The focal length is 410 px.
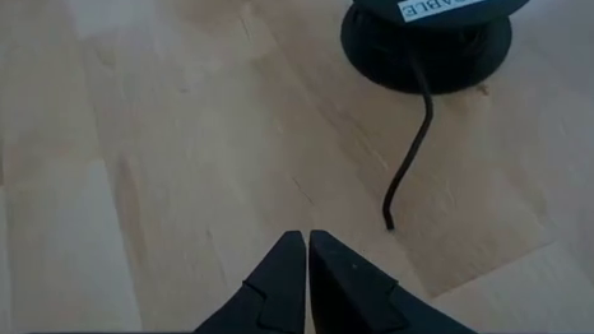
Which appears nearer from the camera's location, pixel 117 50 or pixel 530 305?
pixel 530 305

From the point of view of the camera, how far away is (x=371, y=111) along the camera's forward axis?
0.164m

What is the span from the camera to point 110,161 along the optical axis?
0.537ft

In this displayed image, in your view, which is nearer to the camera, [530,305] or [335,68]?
[530,305]

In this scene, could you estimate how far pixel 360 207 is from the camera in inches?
5.73

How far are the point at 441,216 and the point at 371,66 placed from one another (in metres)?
0.065

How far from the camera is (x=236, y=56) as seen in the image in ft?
0.608

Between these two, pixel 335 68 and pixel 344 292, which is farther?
pixel 335 68

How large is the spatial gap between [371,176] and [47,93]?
15.2cm

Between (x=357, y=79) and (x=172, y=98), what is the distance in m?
0.079

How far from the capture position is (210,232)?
5.71 inches

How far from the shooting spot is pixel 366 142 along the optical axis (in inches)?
6.22

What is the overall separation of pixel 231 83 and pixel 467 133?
0.315ft

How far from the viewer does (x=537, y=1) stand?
0.606ft

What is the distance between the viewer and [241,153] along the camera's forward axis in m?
0.160

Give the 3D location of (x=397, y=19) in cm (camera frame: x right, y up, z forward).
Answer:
(3.3, 4.9, 14.2)

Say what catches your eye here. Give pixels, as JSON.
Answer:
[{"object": "black cord spool", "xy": [441, 8]}]

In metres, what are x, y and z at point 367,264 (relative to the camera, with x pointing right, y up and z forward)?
(0.014, -0.019, 0.083)
